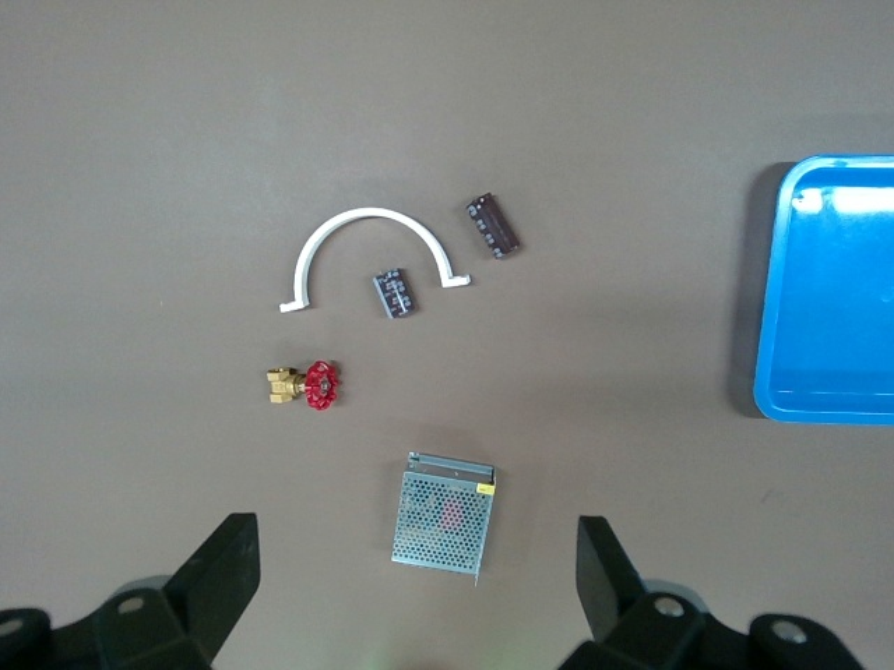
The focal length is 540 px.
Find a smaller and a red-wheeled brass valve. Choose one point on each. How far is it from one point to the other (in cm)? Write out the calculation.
Smaller: at (485, 212), depth ≈ 53.7 cm
Red-wheeled brass valve: at (317, 383), depth ≈ 56.5 cm
Difference across the image ≈ 24.3 cm
Depth difference = 56.5 - 53.7 = 2.8 cm
Distance = √(difference across the image² + depth difference²) = √(24.3² + 2.8²) = 24.5 cm
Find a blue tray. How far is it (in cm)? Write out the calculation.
Location: (827, 328)
Edge pixels: (824, 157), (824, 422)
Size in the image = 422 - 157 = 265 px
Physical size ≈ 26.2 cm
Depth = focal length × physical size / size in the image = 540 × 26.2 / 265 = 53.4 cm
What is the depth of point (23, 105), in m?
0.56
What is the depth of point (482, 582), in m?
0.64
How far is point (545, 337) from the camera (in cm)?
57.9
